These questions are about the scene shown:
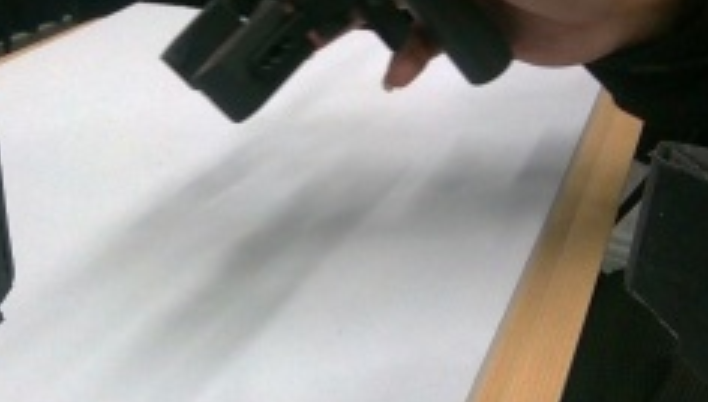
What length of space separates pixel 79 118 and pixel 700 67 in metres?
0.40

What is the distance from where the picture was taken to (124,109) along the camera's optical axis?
0.49 m

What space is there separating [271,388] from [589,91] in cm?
35.2

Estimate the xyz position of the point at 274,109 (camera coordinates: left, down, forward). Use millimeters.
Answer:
(61, -70, 488)

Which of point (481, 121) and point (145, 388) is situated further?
point (481, 121)

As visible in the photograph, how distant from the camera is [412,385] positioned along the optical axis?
0.904 feet

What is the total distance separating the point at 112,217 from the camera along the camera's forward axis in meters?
0.37

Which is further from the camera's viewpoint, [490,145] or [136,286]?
[490,145]

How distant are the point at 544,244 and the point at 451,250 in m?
0.05

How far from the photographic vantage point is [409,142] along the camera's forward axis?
1.454 ft

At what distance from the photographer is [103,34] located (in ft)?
2.08

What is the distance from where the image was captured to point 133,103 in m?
0.50

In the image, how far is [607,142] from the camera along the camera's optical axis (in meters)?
0.44

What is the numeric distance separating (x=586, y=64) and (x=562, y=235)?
8.9cm

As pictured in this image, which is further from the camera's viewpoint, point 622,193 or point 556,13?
point 622,193

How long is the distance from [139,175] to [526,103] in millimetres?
280

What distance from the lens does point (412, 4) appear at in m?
0.28

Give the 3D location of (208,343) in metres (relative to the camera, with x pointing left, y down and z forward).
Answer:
(0.065, 0.063, 0.291)

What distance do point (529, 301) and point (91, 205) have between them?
0.820 feet

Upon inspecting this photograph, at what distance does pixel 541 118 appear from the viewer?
1.550 feet

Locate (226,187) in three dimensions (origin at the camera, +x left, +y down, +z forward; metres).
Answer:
(0.079, -0.008, 0.396)
